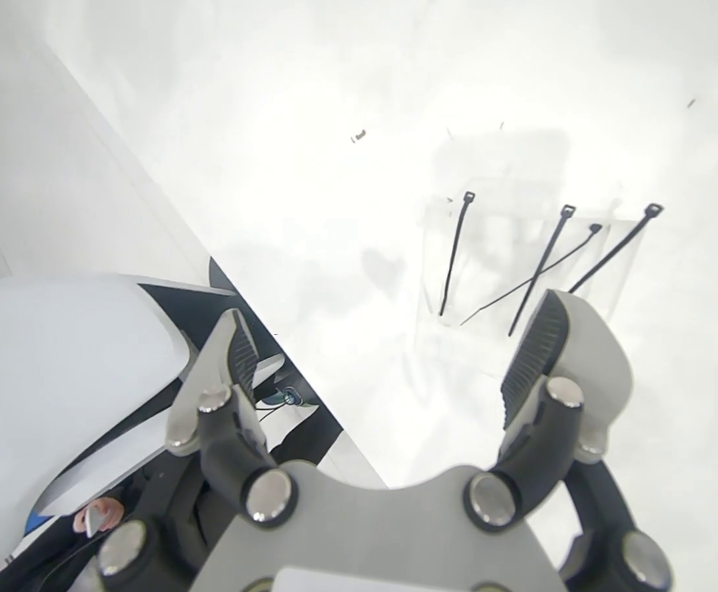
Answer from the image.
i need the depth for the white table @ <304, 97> 206 millimetres.
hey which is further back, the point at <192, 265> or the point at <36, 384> The point at <192, 265>.
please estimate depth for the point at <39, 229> 2395 millimetres.
